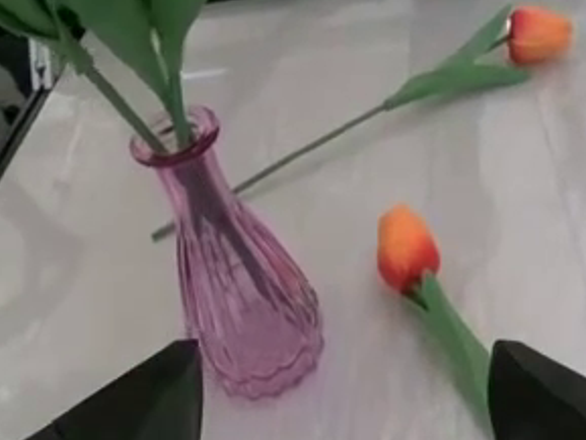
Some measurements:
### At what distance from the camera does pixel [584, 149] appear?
40.2 cm

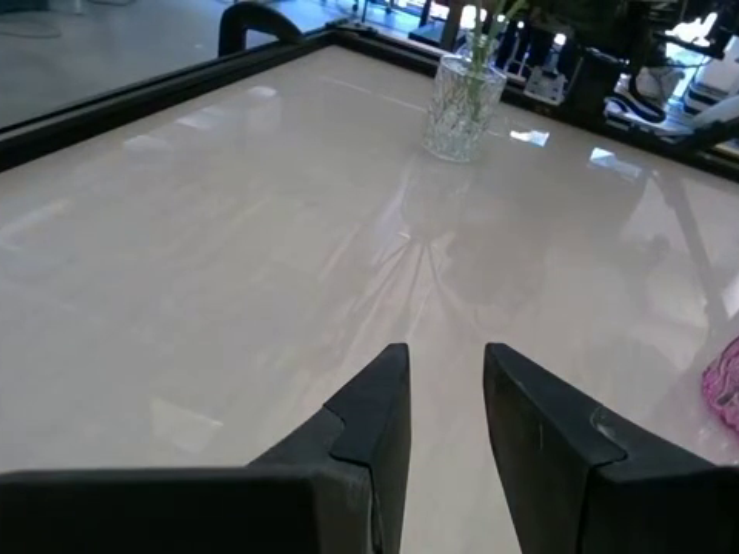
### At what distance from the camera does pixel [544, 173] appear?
51.7 cm

